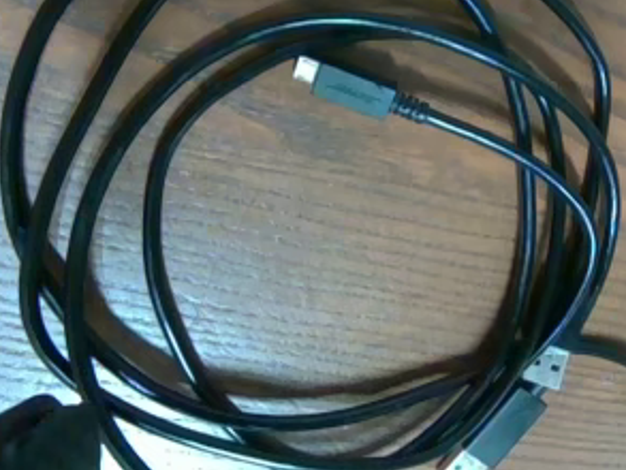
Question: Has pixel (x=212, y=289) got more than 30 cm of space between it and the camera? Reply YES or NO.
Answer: NO

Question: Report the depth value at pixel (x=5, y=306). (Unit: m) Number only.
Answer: 0.185

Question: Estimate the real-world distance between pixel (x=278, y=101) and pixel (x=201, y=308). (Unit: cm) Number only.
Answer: 5.9

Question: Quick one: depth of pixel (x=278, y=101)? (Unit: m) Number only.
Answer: 0.186

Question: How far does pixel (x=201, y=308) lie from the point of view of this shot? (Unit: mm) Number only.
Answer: 195

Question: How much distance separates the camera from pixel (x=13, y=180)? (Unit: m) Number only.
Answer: 0.175

